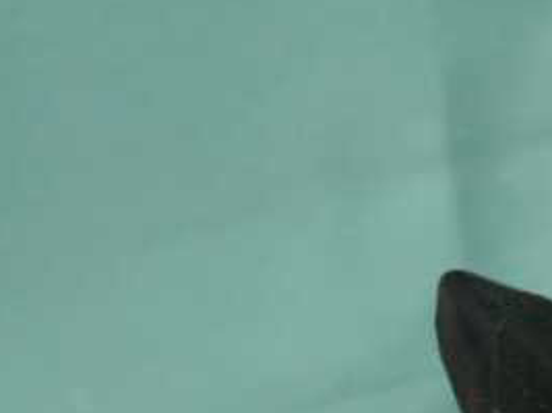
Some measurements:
Along the camera's viewing axis, the surface at column 410, row 302 is 45.1 centimetres out.
The surface at column 96, row 380 and the surface at column 154, row 195 are 6.9 centimetres apart.
The distance from the camera to the surface at column 346, row 180 is 42.9 centimetres.
The estimated distance from the surface at column 410, row 302 to the surface at column 83, row 335 is 11.2 centimetres.
In this image, the depth of the surface at column 154, row 195 is roughly 41.7 centimetres.
Between the surface at column 271, row 137 and the surface at column 263, row 279, the distance is 5.0 centimetres.
